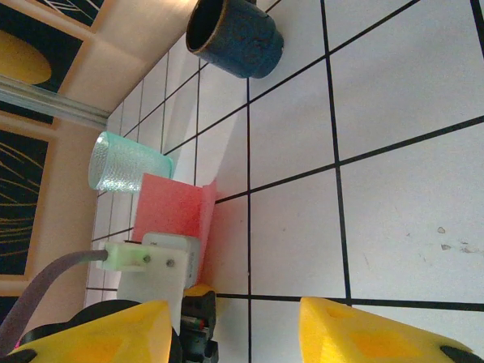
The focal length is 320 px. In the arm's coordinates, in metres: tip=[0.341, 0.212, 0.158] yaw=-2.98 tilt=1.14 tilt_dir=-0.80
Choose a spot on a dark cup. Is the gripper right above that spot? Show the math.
Dark cup: at (234, 36)
Going straight down, the gripper lands at: (435, 317)
Offset right in the image ≈ -0.079 m
Offset up in the image ≈ 0.234 m
Image right, in the arm's axes = (cos(yaw), sin(yaw)) = (cos(-2.98), sin(-2.98)) = (-0.987, -0.161)
Image up, in the arm's axes = (-sin(yaw), cos(yaw)) = (0.161, -0.987)
Move = offset right · image right + offset up · image up = -0.079 · (-0.987, -0.161) + 0.234 · (0.161, -0.987) = (0.116, -0.218) m
Goal = tip + move = (0.341, 0.212) + (0.116, -0.218) = (0.457, -0.006) m
Length of the move = √(0.116² + (-0.218)²) = 0.247 m
Lined up (within 0.02 m)? 0.247 ≥ 0.02, so no
